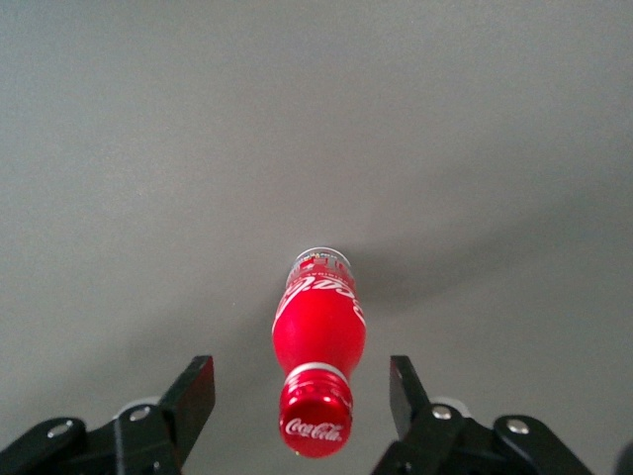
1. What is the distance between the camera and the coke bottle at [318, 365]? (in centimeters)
The coke bottle at [318, 365] sits about 15.5 centimeters away.
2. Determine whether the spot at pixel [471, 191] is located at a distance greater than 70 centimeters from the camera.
Nope.
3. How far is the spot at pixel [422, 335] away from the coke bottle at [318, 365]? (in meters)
I'd say 0.192 meters.
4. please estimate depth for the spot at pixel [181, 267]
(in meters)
Looks like 0.307 meters.
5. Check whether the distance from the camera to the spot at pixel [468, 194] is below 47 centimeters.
Yep.
